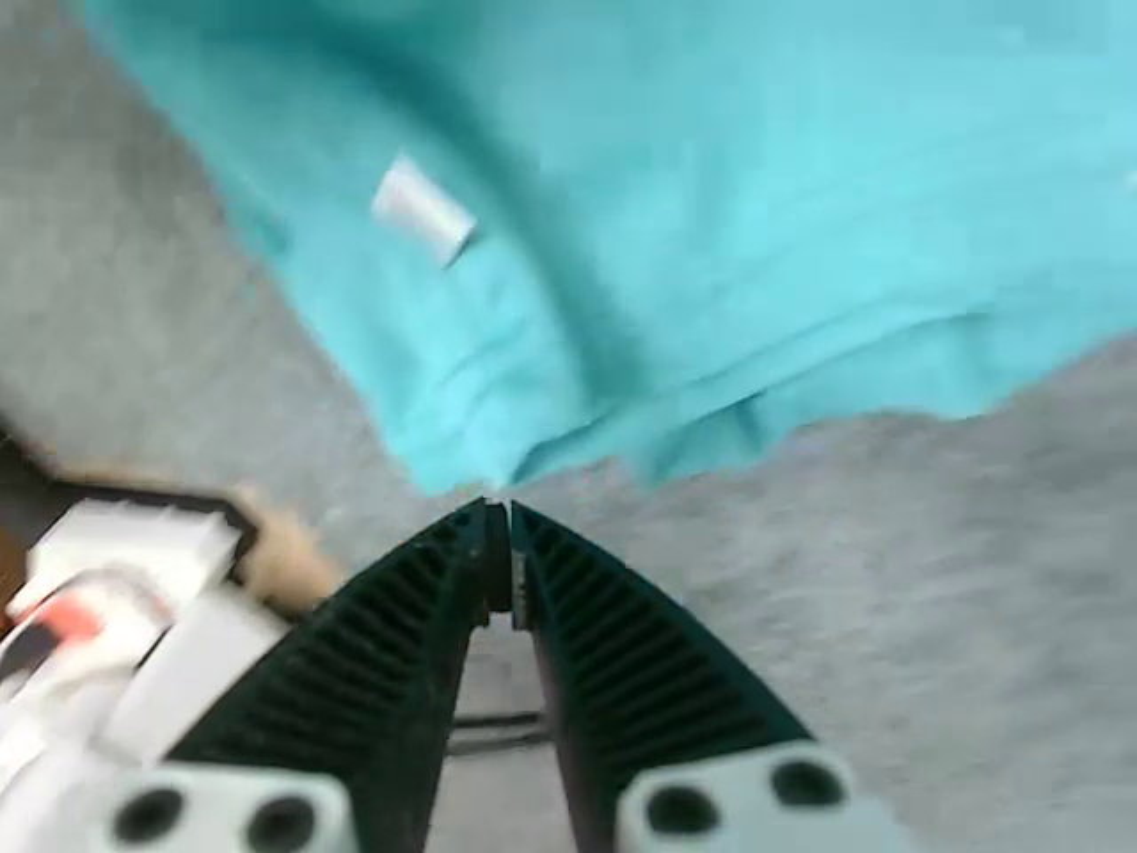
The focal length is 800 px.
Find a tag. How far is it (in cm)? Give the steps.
Location: (423, 212)
Edge pixels: (380, 177), (466, 246)
Apparent size = √((466 - 380)² + (246 - 177)²) = 110 px
True size ≈ 2.0 cm
Depth = focal length × true size / apparent size = 800 × 2.0 / 110 = 14.5 cm
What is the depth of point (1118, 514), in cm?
16.9
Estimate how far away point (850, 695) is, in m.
0.217
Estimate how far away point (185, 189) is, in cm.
16.3
